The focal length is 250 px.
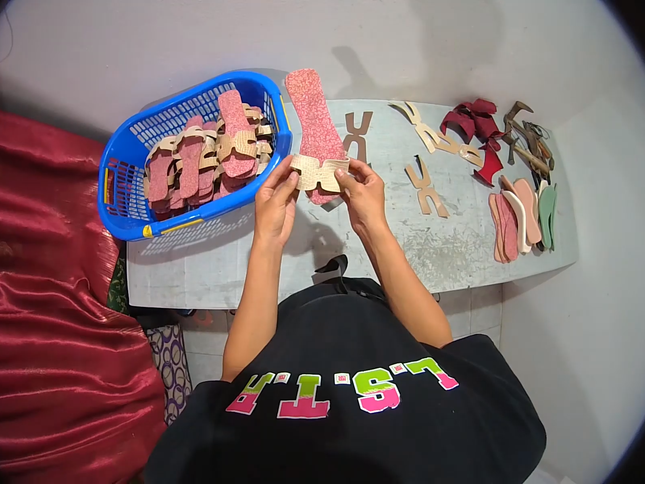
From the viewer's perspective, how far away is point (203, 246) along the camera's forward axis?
2.371ft

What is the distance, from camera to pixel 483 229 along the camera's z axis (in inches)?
29.04

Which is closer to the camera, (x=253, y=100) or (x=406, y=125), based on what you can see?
(x=253, y=100)

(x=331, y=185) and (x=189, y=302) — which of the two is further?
(x=189, y=302)

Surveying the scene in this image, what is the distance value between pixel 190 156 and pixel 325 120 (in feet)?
1.29

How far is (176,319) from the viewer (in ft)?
3.98

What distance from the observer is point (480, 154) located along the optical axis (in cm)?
76.6

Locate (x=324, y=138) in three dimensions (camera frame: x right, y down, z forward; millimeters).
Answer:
(5, -180, 407)

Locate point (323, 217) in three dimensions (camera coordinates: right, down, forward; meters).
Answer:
(0.003, -0.072, 0.735)

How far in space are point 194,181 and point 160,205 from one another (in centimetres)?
18.2

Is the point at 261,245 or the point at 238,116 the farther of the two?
the point at 238,116

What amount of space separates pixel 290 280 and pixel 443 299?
1155 millimetres

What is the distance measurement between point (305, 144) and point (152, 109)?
0.55 metres

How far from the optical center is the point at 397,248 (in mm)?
394

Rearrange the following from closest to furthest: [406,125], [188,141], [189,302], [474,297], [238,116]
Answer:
[238,116]
[188,141]
[189,302]
[406,125]
[474,297]

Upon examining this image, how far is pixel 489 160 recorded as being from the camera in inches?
29.26

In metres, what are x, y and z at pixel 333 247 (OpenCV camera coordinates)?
(0.033, 0.017, 0.722)

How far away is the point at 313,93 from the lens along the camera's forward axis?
0.37 metres

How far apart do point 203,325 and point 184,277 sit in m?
0.90

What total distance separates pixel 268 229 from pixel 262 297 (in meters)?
0.11

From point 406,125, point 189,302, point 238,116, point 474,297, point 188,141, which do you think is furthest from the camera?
point 474,297

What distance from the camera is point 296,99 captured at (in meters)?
0.37

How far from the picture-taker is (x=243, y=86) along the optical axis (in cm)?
58.1
